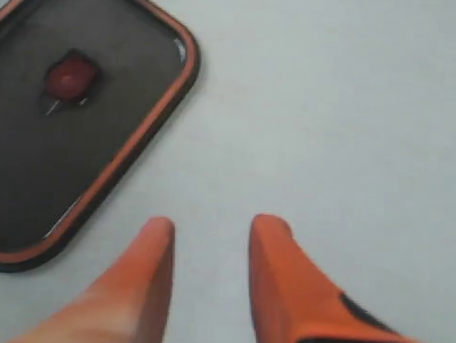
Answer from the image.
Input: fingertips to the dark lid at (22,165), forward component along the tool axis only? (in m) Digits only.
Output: 0.197
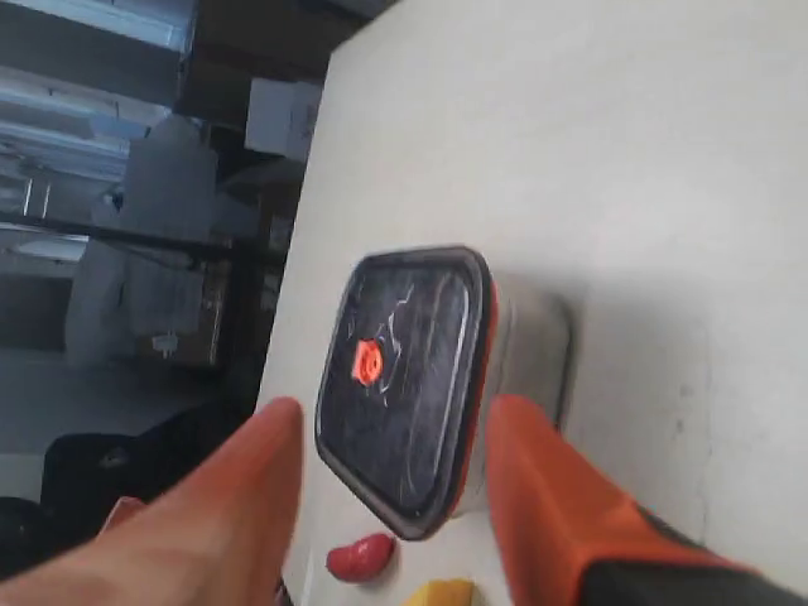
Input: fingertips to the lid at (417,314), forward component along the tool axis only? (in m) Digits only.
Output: 0.238
